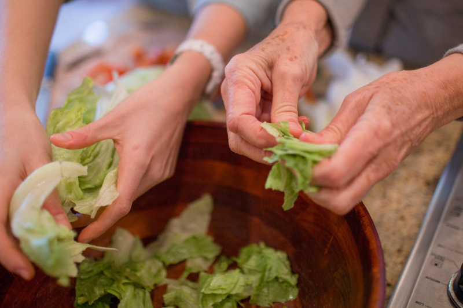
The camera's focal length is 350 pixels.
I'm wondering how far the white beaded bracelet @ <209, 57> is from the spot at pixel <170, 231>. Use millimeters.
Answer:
approximately 175 mm
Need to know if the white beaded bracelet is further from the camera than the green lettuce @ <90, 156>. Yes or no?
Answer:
yes
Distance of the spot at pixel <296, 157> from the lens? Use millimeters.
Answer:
approximately 206 mm
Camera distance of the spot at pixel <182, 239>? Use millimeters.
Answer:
approximately 322 mm
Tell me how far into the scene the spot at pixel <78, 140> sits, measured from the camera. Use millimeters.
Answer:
approximately 244 mm
